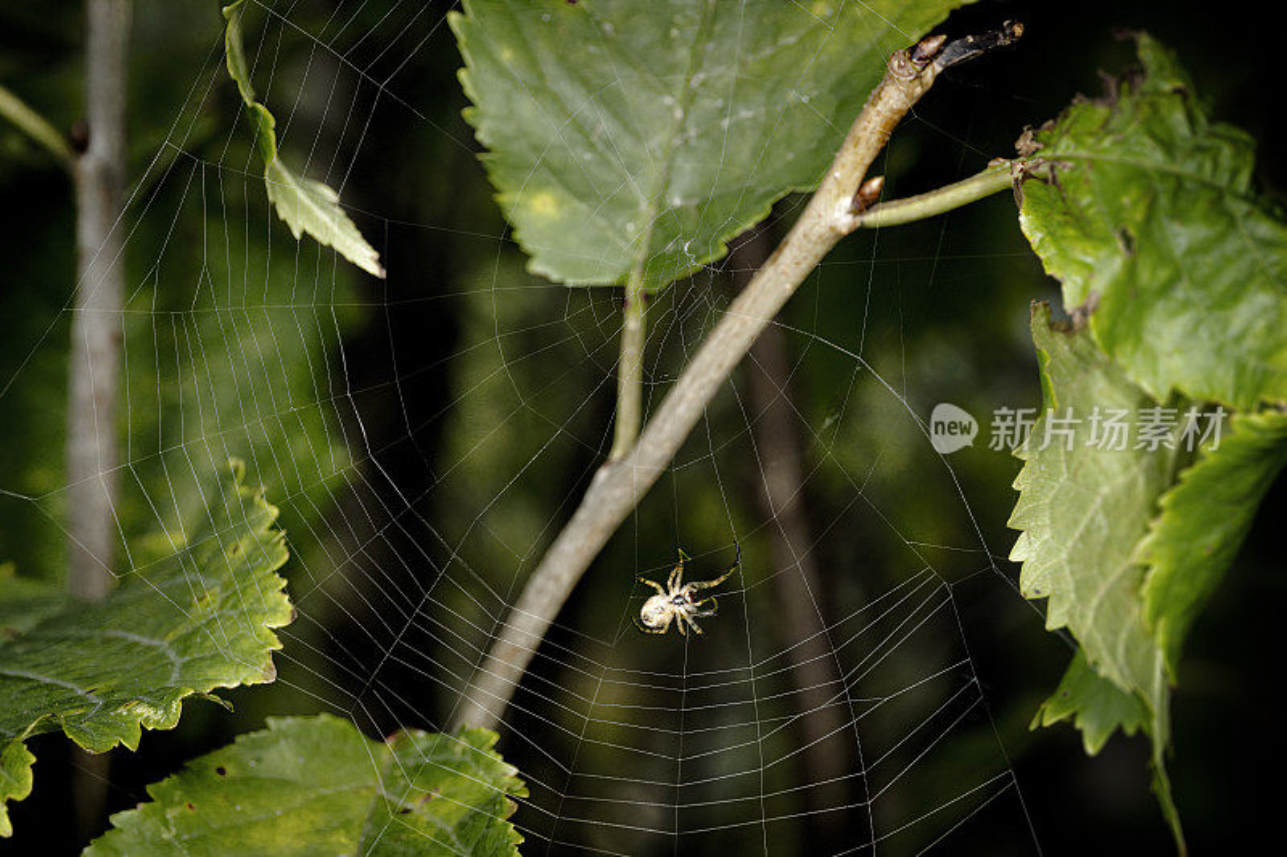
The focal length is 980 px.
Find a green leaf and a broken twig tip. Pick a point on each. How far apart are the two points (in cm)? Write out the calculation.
Green leaf: pixel (1093, 541), depth ≈ 9.7 cm
Broken twig tip: pixel (978, 44), depth ≈ 9.2 cm
Offset in the image plane ≈ 4.9 cm
Depth offset = 9.7 − 9.2 = 0.5 cm
Distance = √(offset in the image plane² + depth offset²) = √(4.9² + 0.5²) = 4.9 cm
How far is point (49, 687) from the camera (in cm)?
12.4
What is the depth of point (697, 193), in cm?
12.7
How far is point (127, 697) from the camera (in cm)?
12.0
